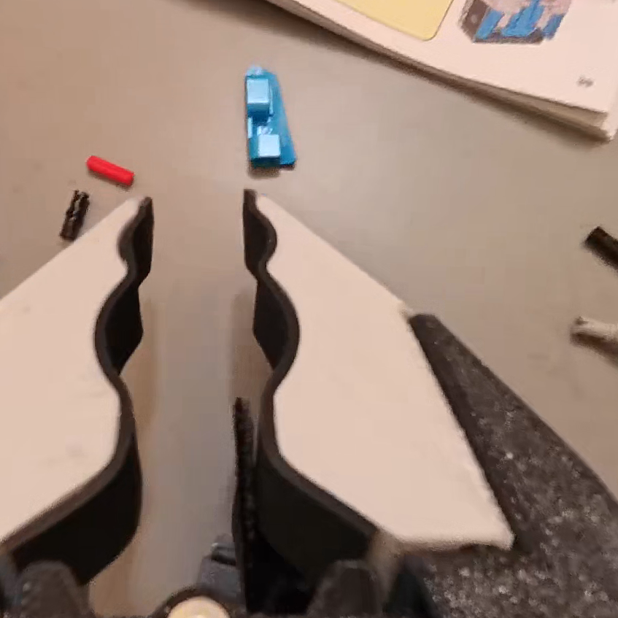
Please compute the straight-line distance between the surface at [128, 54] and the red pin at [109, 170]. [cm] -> 4.9 cm
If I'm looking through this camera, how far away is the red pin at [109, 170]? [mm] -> 177 mm
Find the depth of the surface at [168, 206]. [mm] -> 181 mm
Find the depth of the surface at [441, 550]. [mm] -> 68 mm
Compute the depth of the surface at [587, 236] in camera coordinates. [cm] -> 18.9 cm
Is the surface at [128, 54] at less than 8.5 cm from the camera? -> no
